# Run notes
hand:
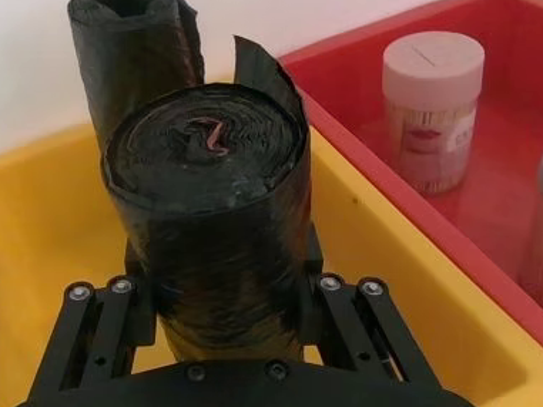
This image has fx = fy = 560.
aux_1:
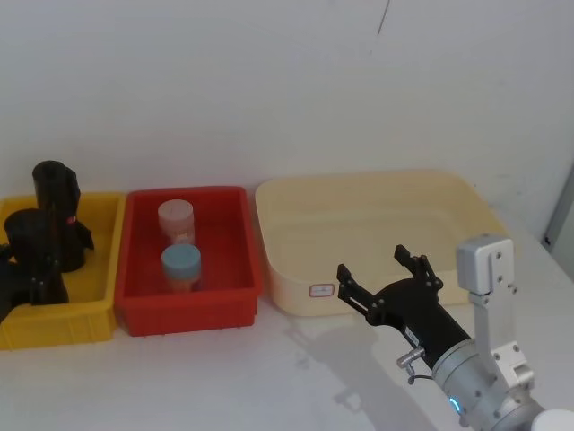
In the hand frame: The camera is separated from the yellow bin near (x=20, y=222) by 326 millimetres.
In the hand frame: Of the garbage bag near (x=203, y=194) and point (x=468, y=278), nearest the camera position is the garbage bag near (x=203, y=194).
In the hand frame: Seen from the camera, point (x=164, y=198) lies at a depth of 130 millimetres.
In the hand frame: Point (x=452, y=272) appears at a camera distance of 214 millimetres.
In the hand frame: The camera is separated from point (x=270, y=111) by 144 millimetres.
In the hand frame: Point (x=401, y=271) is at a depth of 234 millimetres.
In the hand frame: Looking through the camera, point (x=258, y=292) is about 150 millimetres away.
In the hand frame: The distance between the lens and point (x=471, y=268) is 217 millimetres.
